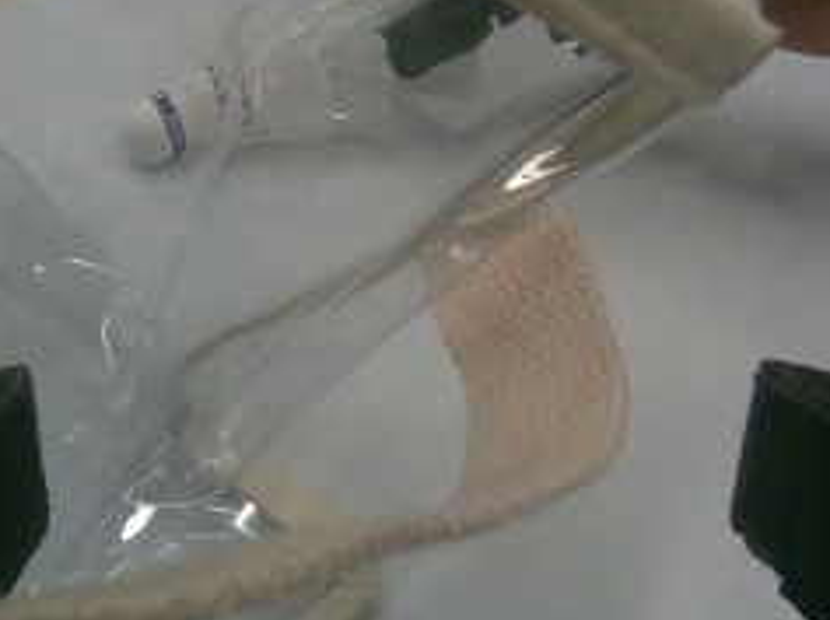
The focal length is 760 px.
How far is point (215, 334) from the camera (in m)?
0.238
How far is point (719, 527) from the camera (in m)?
0.207
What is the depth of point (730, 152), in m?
0.360
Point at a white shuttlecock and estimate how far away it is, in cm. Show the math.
Location: (169, 124)
Edges: (122, 146), (220, 97)
Size in the image = sqrt((220 - 122)^2 + (146 - 97)^2) = 110 px
Actual size: about 4.6 cm
Depth = focal length * actual size / size in the image = 760 * 4.6 / 110 = 31.8 cm
